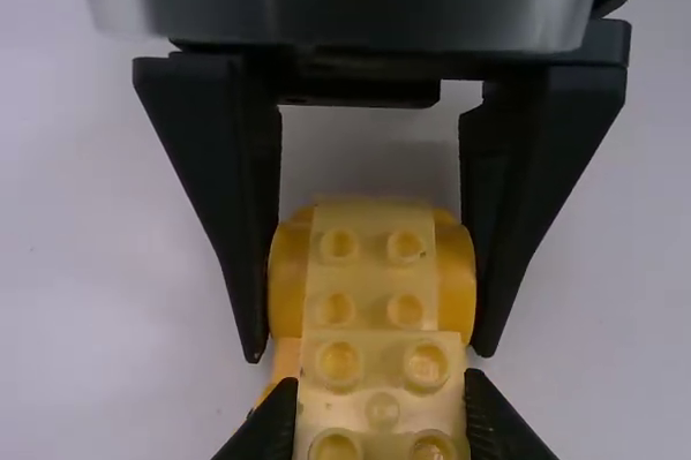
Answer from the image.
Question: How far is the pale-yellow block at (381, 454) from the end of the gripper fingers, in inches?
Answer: 0.6 in

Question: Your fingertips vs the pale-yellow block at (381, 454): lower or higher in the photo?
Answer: higher

